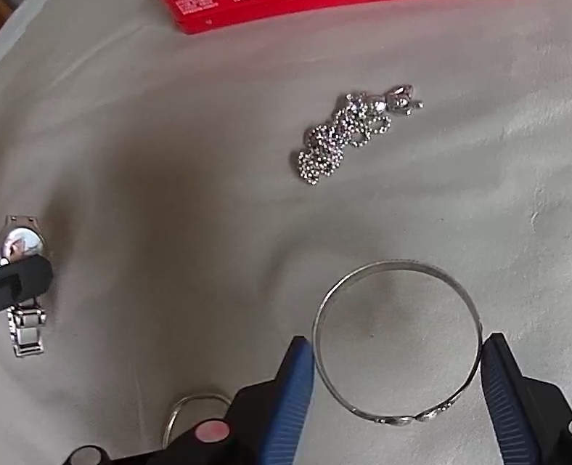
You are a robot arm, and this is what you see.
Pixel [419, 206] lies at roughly 17 cm from the camera.
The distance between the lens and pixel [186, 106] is 26 cm.
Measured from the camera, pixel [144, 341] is 20 cm away.
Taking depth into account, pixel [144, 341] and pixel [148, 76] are 19 cm apart.
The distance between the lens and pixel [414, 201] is 18 cm.
